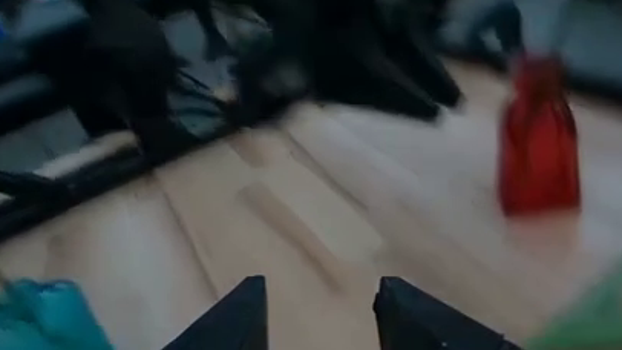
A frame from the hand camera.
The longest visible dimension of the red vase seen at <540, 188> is 108 millimeters.
